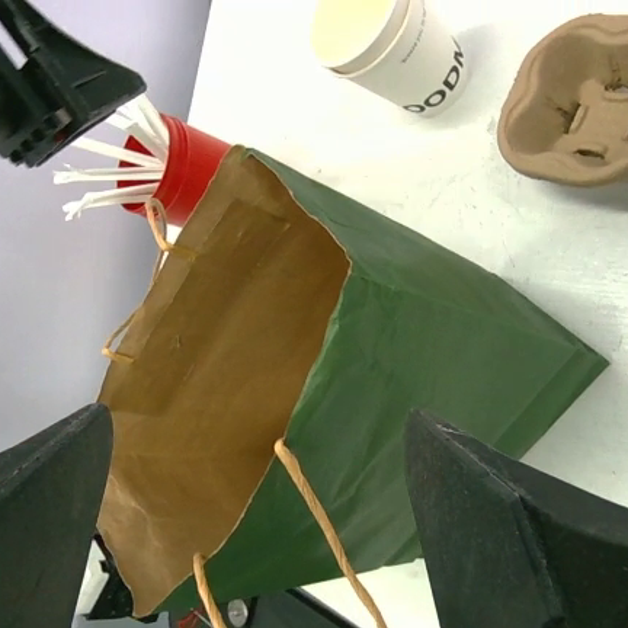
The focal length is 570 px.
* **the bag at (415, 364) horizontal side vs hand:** right
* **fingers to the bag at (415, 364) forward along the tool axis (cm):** 7
